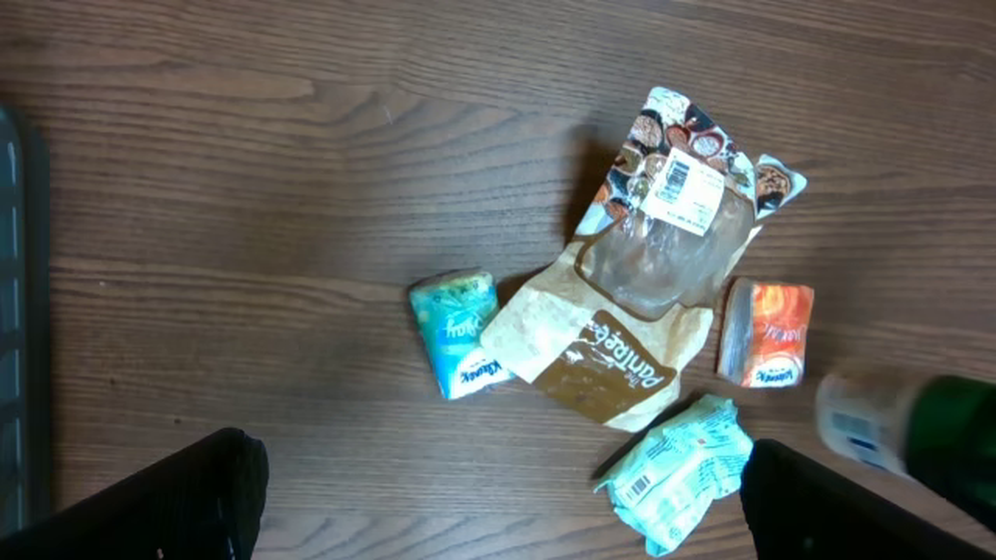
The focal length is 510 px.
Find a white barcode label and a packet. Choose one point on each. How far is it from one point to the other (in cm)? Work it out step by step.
White barcode label: pixel (682, 199), depth ~ 29.6 cm
Packet: pixel (596, 333), depth ~ 30.7 cm
Gap in the image plane ~ 9.3 cm
Depth gap = 30.7 - 29.6 = 1.1 cm
Distance = sqrt(gap in the image plane**2 + depth gap**2) = sqrt(9.3**2 + 1.1**2) = 9.4 cm
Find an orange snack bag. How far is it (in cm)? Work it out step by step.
Location: (769, 308)
Edge pixels: (758, 386), (772, 283)
Span in pixels = sqrt((772 - 758)**2 + (386 - 283)**2) = 104 px
Actual span ~ 7.4 cm
Distance = focal length * actual span / span in pixels = 510 * 7.4 / 104 = 36.3 cm
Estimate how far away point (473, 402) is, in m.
0.35
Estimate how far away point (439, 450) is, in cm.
35.0
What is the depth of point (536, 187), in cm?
34.4
